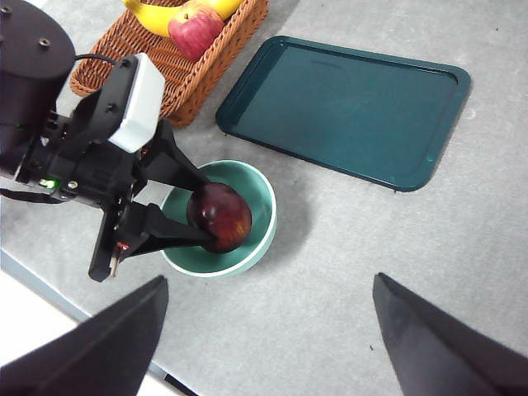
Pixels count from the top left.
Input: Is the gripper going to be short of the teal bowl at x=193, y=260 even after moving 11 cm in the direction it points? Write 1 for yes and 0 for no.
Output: 1
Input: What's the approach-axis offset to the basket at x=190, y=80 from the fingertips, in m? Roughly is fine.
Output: 0.35 m.
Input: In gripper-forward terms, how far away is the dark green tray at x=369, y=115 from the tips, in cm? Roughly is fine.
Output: 32 cm.
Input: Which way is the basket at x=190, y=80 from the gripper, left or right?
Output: Left.
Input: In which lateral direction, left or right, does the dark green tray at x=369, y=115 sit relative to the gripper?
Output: Right.
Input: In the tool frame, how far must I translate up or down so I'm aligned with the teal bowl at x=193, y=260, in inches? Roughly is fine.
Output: Down 5 in.
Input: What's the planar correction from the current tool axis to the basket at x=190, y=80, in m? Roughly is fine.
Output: Left 0.09 m, then up 0.04 m.
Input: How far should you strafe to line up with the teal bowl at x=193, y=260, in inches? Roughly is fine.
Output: Left 3 in.
